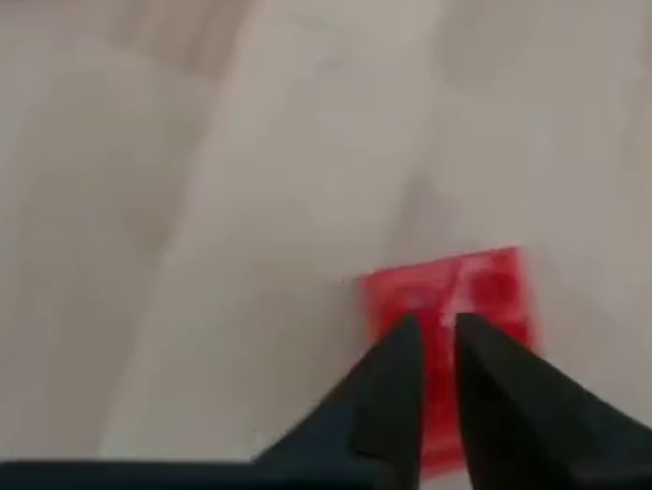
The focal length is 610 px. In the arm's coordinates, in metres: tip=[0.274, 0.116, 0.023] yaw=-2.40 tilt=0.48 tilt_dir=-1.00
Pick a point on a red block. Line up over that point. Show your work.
Red block: at (475, 284)
Where the gripper would land: (417, 333)
Error right in the image ≈ 0.008 m
Error up in the image ≈ 0.010 m
Image right, in the arm's axes = (cos(yaw), sin(yaw)) = (cos(-2.40), sin(-2.40)) = (-0.737, -0.675)
Image up, in the arm's axes = (-sin(yaw), cos(yaw)) = (0.675, -0.737)
Move = error right × image right + error up × image up = 0.008 × (-0.737, -0.675) + 0.010 × (0.675, -0.737) = (0.001, -0.013) m
Target = tip + move = (0.274, 0.116) + (0.001, -0.013) = (0.275, 0.103) m
Distance to move = √(0.001² + (-0.013)²) = 0.013 m
Lined up before moving (within 0.02 m)? 0.013 < 0.02, so yes
